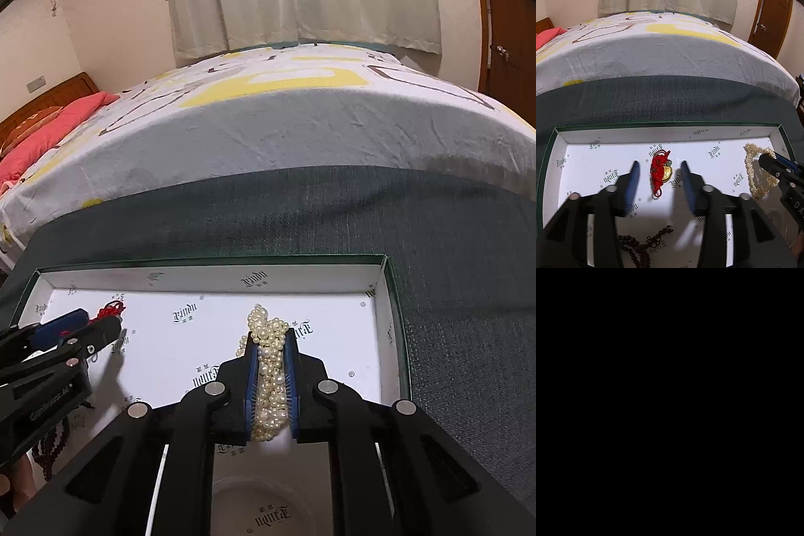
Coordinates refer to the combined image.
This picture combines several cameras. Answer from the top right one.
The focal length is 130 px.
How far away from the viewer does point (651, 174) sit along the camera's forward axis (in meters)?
0.122

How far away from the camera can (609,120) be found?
0.576 feet

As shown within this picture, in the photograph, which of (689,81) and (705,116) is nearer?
(705,116)

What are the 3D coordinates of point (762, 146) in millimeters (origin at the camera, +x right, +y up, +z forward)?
(148, -21, 163)

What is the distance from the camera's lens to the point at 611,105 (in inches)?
7.65

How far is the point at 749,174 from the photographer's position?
0.450ft

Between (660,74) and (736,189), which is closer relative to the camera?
(736,189)

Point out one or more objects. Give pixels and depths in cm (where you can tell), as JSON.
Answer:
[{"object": "bed", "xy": [660, 51], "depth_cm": 23.0}, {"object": "pearl strand", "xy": [750, 171]}, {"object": "red knotted cord charm", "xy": [659, 172]}, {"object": "white-lined box", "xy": [564, 137], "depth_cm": 11.9}, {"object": "dark green cloth", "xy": [660, 98], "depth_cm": 20.9}, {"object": "dark wooden bead bracelet", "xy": [637, 249]}]

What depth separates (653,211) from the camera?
0.354 feet

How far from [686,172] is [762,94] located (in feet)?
1.091

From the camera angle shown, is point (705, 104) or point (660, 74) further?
point (660, 74)

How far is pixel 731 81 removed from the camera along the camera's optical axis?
270 mm

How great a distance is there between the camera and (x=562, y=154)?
11.7cm

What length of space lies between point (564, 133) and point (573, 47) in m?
0.280

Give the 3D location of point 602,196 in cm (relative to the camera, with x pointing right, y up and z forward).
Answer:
(-4.3, -4.1, 6.7)

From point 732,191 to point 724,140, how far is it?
6.8 centimetres

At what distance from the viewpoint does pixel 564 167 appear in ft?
0.375

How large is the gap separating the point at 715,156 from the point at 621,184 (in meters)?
0.112
